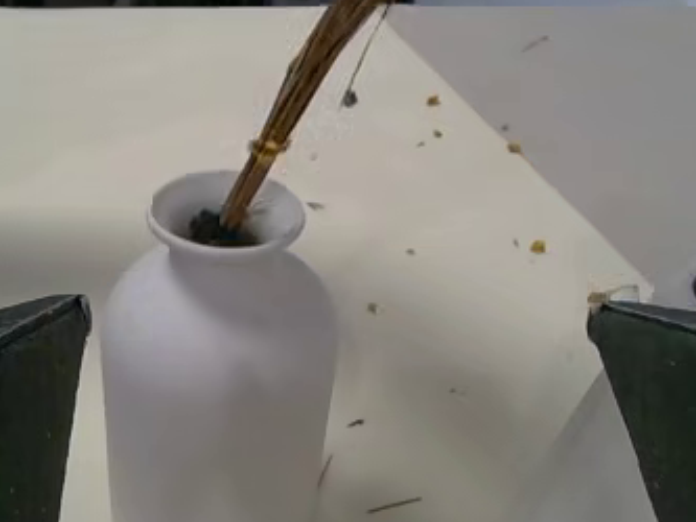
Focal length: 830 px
Let me know how far beyond the spot at pixel (694,404) the spot at pixel (233,234) sits along the viewing direction. (Unit: cm) Leave out the unit. 16.3
Let me know how far beyond the spot at pixel (314,53) the spot at pixel (161,253) sits along the viewing direction. (Unit: cm) Leave out the unit. 3.8
Let me know how far beyond the spot at pixel (201,243) the spot at pixel (508,376) sits along the viewing direction. (Unit: cm) Leave out the unit. 14.5
